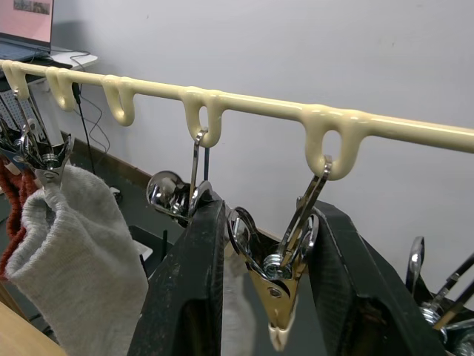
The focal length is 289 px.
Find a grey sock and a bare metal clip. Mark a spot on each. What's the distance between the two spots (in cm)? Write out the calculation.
Grey sock: at (73, 245), depth ~ 14.3 cm
Bare metal clip: at (277, 297), depth ~ 9.3 cm
Offset in the image plane ~ 9.6 cm
Depth offset = 14.3 - 9.3 = 5.0 cm
Straight-line distance = sqrt(offset in the image plane**2 + depth offset**2) = sqrt(9.6**2 + 5.0**2) = 10.8 cm
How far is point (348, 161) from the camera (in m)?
0.083
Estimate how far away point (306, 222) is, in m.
0.083
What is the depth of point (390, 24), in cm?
62.9
